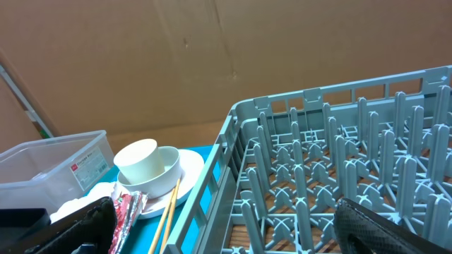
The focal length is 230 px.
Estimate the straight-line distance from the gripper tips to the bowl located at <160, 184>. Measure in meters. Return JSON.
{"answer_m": 0.316}

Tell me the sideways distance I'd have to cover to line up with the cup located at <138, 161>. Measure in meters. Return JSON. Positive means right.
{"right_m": -0.137}

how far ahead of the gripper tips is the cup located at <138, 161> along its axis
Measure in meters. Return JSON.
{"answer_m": 0.234}

